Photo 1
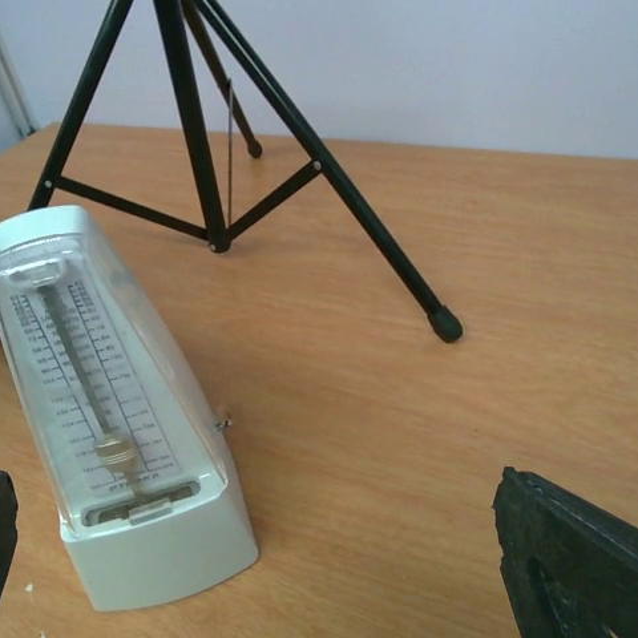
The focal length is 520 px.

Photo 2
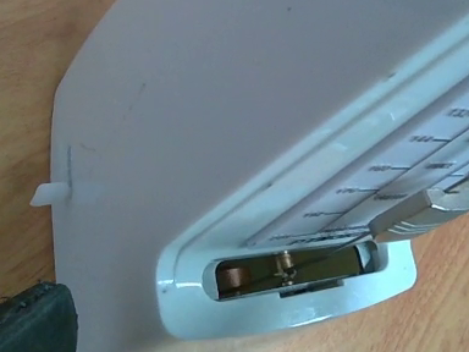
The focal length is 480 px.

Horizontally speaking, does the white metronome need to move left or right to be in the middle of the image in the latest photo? Left.
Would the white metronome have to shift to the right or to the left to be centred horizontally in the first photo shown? Right.
